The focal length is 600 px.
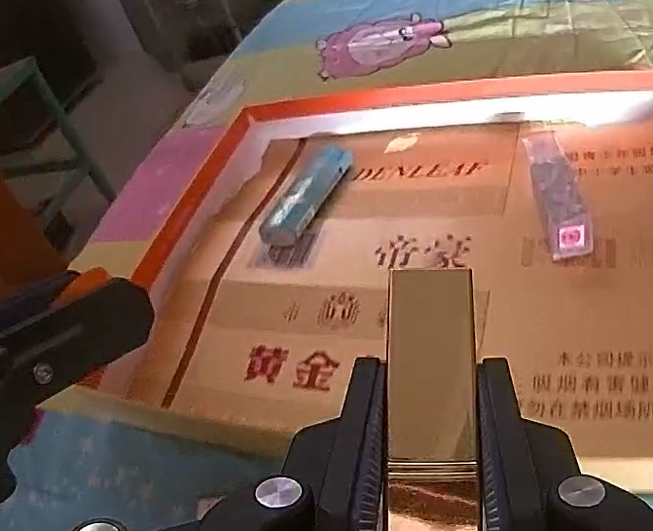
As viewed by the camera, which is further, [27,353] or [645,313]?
[645,313]

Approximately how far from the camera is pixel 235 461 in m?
0.253

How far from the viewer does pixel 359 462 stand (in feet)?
0.301

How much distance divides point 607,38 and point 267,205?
0.889 feet

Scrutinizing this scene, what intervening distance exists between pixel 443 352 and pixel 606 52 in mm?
345

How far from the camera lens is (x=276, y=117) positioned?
40.4cm

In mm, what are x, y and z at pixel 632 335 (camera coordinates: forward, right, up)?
(222, 123, -31)

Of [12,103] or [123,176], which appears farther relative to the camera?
[12,103]

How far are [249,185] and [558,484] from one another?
33.6cm

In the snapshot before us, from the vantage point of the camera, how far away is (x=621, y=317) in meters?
0.229

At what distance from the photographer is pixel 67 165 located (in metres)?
1.748

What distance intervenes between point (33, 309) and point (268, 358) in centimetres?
13.7

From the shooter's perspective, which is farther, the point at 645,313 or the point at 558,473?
the point at 645,313

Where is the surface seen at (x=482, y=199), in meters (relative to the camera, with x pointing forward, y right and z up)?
(0.304, 0.081, 0.034)

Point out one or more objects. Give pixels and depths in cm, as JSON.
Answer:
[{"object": "shiny gold rectangular box", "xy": [429, 391], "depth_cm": 11.6}]

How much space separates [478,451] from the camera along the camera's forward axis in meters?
0.108

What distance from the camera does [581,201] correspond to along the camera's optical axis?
9.79 inches

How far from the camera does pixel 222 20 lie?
1992mm
